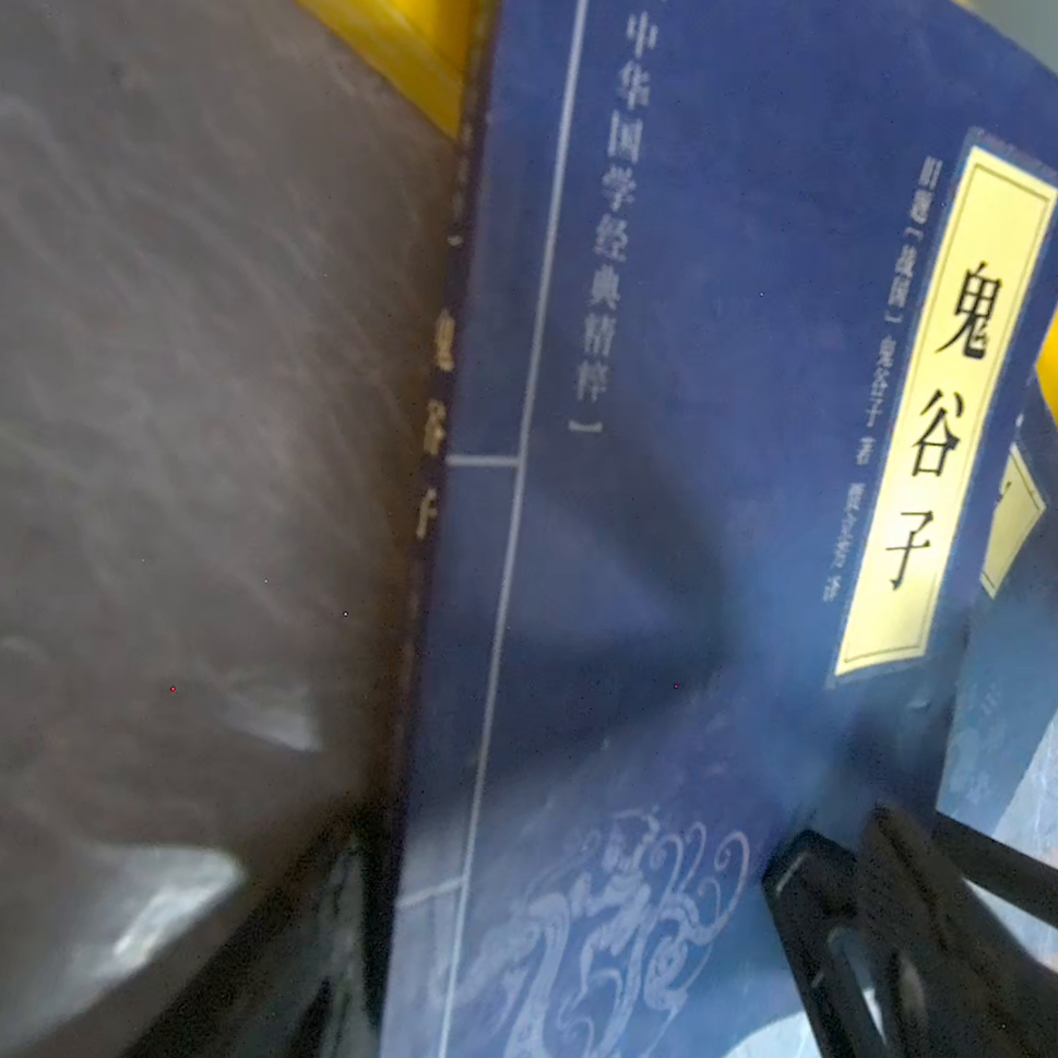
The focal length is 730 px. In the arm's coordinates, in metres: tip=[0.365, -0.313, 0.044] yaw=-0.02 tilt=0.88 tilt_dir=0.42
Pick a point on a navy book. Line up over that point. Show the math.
Navy book: pixel (776, 183)
Going straight down, the gripper lands at: (555, 818)
Offset right in the picture ≈ 0.028 m
Offset up in the picture ≈ 0.082 m
Picture right, in the arm's axes = (cos(yaw), sin(yaw)) = (cos(-0.02), sin(-0.02)) = (1.000, -0.020)
Picture up, in the arm's axes = (-sin(yaw), cos(yaw)) = (0.020, 1.000)
Move = offset right * picture right + offset up * picture up = 0.028 * (1.000, -0.020) + 0.082 * (0.020, 1.000) = (0.030, 0.081) m
New position = tip + move = (0.365, -0.313) + (0.030, 0.081) = (0.395, -0.232) m
Distance to move = sqrt(0.030^2 + 0.081^2) = 0.086 m
Lined up to begin with (within 0.02 m)? 0.086 >= 0.02, so no
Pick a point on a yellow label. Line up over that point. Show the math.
Yellow label: pixel (1002, 211)
Going straight down, the gripper lands at: (555, 818)
Offset right in the picture ≈ 0.087 m
Offset up in the picture ≈ 0.083 m
Picture right, in the arm's axes = (cos(yaw), sin(yaw)) = (cos(-0.02), sin(-0.02)) = (1.000, -0.020)
Picture up, in the arm's axes = (-sin(yaw), cos(yaw)) = (0.020, 1.000)
Move = offset right * picture right + offset up * picture up = 0.087 * (1.000, -0.020) + 0.083 * (0.020, 1.000) = (0.089, 0.081) m
New position = tip + move = (0.365, -0.313) + (0.089, 0.081) = (0.454, -0.232) m
Distance to move = sqrt(0.089^2 + 0.081^2) = 0.120 m
Lined up to begin with (within 0.02 m)? 0.120 >= 0.02, so no
